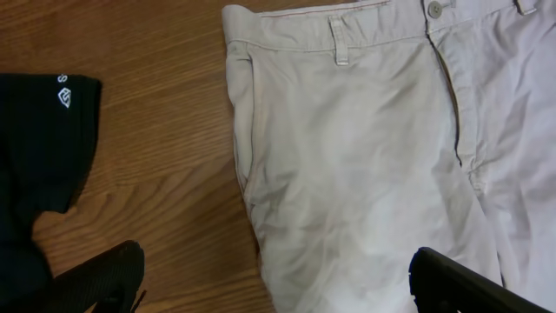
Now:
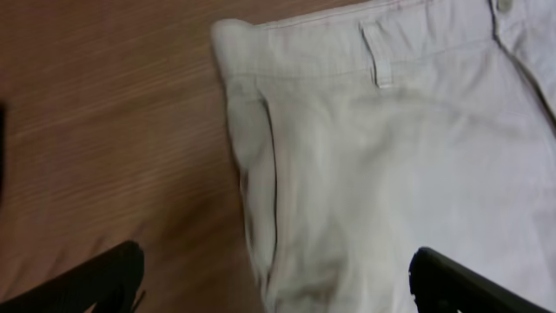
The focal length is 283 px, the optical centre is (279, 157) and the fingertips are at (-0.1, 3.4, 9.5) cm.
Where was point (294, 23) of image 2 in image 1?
[283, 14]
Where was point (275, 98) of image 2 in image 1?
[259, 60]
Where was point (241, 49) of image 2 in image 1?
[240, 24]
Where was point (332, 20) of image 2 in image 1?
[311, 14]
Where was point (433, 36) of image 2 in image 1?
[381, 30]
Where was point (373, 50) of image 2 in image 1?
[335, 37]
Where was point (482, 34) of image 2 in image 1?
[418, 32]
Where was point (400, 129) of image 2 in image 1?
[346, 94]
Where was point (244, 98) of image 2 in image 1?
[237, 56]
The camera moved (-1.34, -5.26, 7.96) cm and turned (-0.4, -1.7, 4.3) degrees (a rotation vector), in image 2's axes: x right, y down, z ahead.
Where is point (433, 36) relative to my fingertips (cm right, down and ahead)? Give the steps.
Match in image 1: (381, 30)
Lens distortion: small
With the camera's turn undone = (381, 30) rotated by (0.4, 1.7, -4.3) degrees = (381, 19)
Parallax in x = 381 − 433 = -52 px
Pixels from centre = 381 − 279 = 102 px
Depth = (focal length × move right − pixels from centre × move ahead) / parallax = (283 × (-1.34) − 102 × 7.96) / (-52) = (-379.22 − 811.92) / (-52) = -1191.14 / (-52) = 22.9 cm
Right of the camera ≈ 12.6 cm
Down from the camera ≈ -9.9 cm
Offset = (right, down, depth) − fingertips = (12.6, -9.9, 22.9) − (-0.1, 3.4, 9.5) = (12.7, -13.3, 13.4) cm
Between the fingers? no
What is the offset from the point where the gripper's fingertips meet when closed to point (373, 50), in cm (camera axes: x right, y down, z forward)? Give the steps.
Match in image 1: (335, 37)
Lens distortion: small
With the camera's turn undone = (335, 37) rotated by (0.4, 1.7, -4.3) degrees = (335, 30)
Parallax in x = 335 − 373 = -38 px
Pixels from centre = 335 − 279 = 56 px
Depth = (focal length × move right − pixels from centre × move ahead) / parallax = (283 × (-1.34) − 56 × 7.96) / (-38) = (-379.22 − 445.76) / (-38) = -824.98 / (-38) = 21.7 cm
Right of the camera = (x − centre x) × depth / focal length = (373 − 279) × 21.7 / 283 = 7.2 cm
Down from the camera = (y − centre y) × depth / focal length = (50 − 157) × 21.7 / 283 = -8.2 cm
Offset = (right, down, depth) − fingertips = (7.2, -8.2, 21.7) − (-0.1, 3.4, 9.5) = (7.3, -11.6, 12.2) cm
Between the fingers? no
